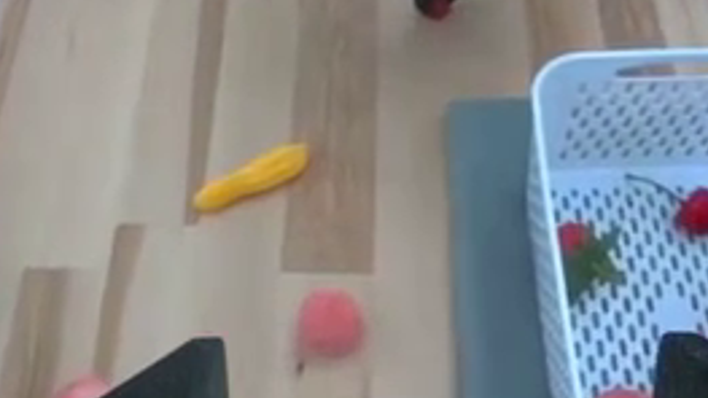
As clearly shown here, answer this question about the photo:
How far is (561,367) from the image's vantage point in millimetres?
352

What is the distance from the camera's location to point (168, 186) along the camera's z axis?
18.29 inches

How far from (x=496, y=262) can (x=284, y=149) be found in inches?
4.92

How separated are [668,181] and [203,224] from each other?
245mm

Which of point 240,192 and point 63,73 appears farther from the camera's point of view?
point 63,73

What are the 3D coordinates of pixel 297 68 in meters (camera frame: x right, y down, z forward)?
(-0.032, -0.074, 0.501)

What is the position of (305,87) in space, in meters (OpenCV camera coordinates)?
(-0.027, -0.063, 0.495)

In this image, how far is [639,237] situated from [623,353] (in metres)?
0.063

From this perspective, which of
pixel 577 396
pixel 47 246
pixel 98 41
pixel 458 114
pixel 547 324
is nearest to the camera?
pixel 577 396

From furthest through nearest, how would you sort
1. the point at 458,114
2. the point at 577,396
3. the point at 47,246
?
the point at 458,114, the point at 47,246, the point at 577,396

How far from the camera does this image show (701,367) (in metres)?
0.094

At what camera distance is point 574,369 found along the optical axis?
12.76 inches

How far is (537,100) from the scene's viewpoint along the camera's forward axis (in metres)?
0.381

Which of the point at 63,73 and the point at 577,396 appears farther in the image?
the point at 63,73

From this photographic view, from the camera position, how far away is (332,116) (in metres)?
0.485

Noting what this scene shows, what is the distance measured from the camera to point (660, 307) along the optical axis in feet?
1.382

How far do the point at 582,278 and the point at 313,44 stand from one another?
208 mm

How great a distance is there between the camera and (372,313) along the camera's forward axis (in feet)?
1.406

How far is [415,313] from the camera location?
42.8cm

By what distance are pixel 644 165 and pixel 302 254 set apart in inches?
7.33

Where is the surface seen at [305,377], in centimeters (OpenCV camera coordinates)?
(-2.3, 8.5, 41.3)

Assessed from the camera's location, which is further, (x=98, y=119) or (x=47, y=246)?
(x=98, y=119)

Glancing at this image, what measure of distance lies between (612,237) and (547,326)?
8.2 cm
